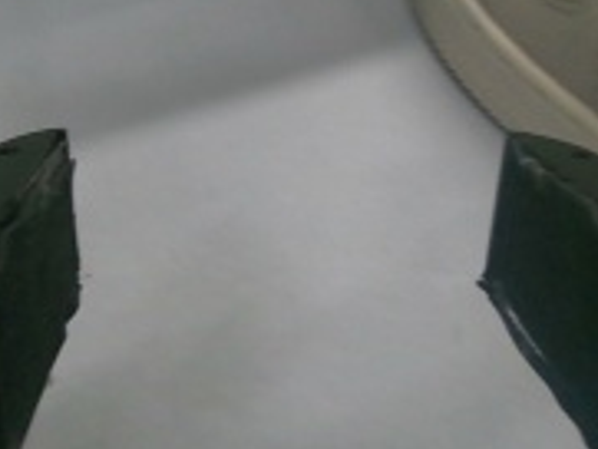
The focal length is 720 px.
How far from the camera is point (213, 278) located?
0.471 feet

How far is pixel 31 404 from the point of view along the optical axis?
86mm

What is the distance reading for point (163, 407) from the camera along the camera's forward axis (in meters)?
0.131

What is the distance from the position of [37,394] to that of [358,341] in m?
0.070

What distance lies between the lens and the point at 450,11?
0.165m

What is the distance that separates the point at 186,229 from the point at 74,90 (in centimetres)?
4.4

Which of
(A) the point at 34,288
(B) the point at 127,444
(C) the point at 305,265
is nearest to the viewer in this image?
(A) the point at 34,288

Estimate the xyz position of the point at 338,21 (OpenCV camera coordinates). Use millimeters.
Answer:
(10, -51, 180)

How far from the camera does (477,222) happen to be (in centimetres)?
15.8

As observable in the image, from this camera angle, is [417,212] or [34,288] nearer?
[34,288]

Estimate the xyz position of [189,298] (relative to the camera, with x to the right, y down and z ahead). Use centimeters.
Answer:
(-2.2, 1.5, 14.1)

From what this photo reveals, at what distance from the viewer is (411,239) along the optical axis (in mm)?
154

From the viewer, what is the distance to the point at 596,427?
0.086 meters

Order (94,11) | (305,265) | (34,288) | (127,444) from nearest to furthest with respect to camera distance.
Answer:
(34,288)
(127,444)
(305,265)
(94,11)

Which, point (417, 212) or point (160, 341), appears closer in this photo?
point (160, 341)

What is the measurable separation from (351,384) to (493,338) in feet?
0.100

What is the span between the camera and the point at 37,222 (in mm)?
85

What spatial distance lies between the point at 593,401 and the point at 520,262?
21mm

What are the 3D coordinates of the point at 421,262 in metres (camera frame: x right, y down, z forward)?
(0.025, 0.008, 0.152)

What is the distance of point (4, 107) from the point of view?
0.155m

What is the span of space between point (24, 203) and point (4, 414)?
2.4cm

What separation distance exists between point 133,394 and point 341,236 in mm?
53
